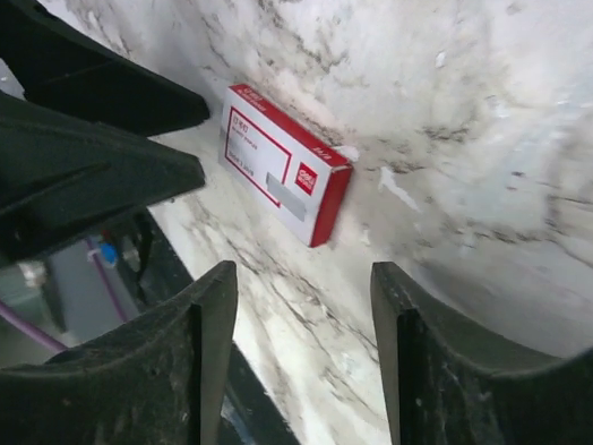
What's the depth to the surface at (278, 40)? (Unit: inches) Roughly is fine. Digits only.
7
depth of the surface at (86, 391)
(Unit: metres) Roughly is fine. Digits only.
0.05
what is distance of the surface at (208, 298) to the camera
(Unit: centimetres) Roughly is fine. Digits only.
11
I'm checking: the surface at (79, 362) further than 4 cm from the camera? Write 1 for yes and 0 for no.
1
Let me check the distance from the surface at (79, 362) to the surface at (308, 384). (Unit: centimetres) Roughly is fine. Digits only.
18
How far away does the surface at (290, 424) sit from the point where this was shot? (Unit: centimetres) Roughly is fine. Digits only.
26
